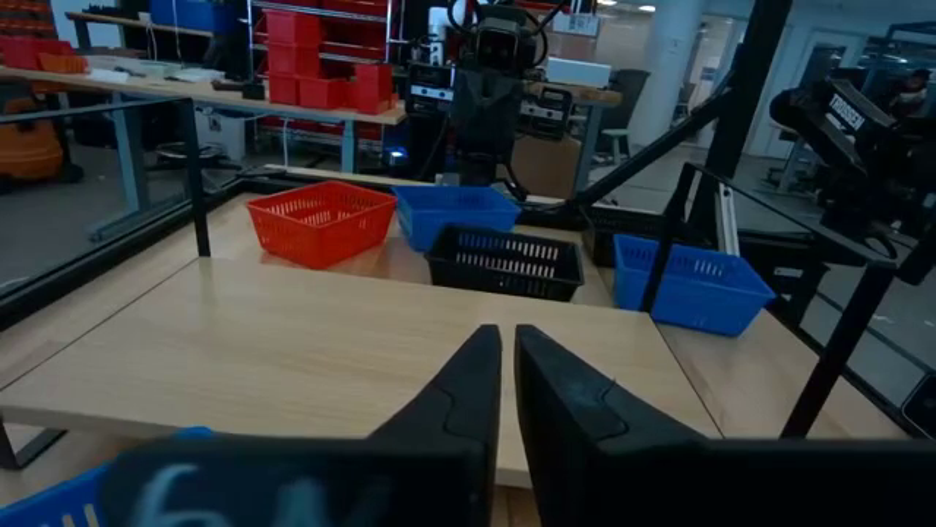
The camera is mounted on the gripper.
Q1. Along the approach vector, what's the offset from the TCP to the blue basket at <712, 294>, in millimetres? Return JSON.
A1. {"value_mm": 345}

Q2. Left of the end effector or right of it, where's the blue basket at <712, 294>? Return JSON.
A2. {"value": "right"}

